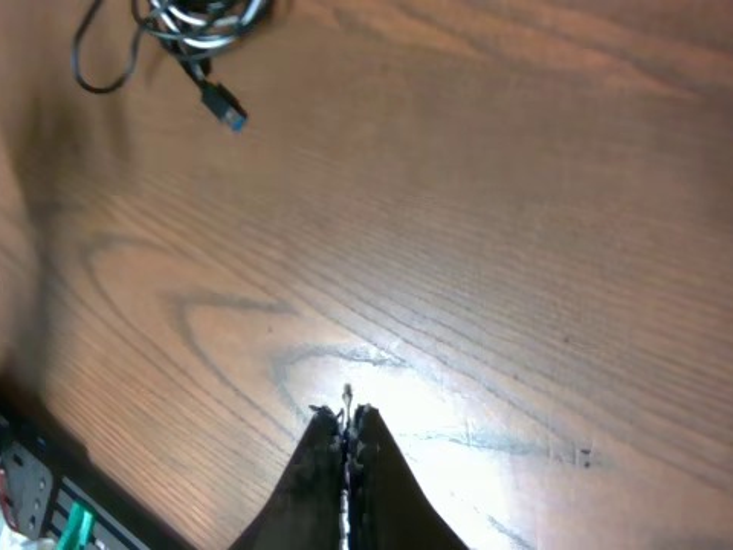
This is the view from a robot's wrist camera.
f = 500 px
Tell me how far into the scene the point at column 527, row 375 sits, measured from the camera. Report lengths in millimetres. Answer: 271
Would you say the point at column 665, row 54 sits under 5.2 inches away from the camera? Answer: Nope
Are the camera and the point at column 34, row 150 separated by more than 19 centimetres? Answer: Yep
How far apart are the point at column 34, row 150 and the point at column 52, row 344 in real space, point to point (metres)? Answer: 0.177
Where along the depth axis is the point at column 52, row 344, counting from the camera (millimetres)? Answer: 421
